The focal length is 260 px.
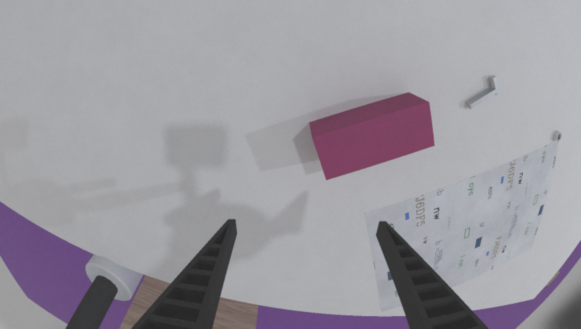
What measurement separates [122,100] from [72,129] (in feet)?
0.288

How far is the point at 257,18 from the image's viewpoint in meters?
0.172

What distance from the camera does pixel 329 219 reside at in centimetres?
25.3

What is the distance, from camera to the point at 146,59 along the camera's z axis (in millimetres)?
184

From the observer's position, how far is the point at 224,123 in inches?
8.28

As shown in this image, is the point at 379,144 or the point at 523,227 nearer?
the point at 379,144

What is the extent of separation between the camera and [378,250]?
27.3cm

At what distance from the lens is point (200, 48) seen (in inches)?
7.17

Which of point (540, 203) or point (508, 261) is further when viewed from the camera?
point (508, 261)

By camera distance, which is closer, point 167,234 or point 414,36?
point 414,36

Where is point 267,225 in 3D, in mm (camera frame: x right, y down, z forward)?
(-24, 63, 257)

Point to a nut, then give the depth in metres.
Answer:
(557, 136), 0.196 metres

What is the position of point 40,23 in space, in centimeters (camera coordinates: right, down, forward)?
(-27.8, -15.7, 15.4)

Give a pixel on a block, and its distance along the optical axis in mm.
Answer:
[372,134], 174 mm

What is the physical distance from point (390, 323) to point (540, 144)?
2.402 m

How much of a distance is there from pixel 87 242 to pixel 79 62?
26.4 cm

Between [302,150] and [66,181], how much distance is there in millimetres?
301

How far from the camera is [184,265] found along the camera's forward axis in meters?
0.291

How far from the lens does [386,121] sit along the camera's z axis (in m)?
0.169
